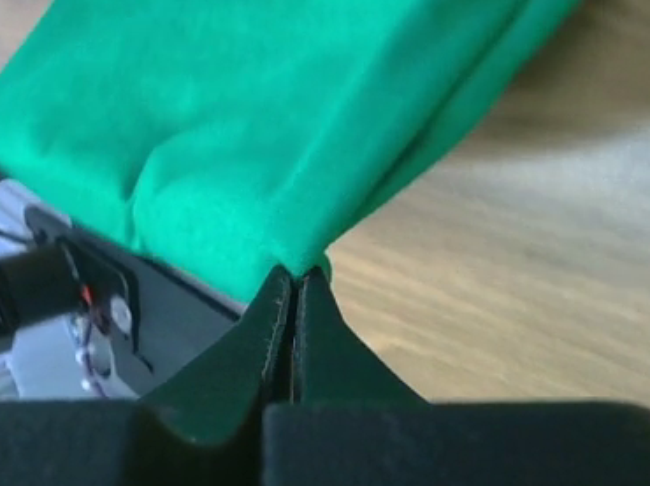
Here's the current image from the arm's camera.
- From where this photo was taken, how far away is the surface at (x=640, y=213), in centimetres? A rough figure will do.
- 21 cm
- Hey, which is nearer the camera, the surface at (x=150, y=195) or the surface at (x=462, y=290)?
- The surface at (x=150, y=195)
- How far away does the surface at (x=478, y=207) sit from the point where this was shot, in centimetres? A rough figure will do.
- 26 cm
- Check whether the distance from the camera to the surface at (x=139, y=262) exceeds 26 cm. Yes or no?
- Yes
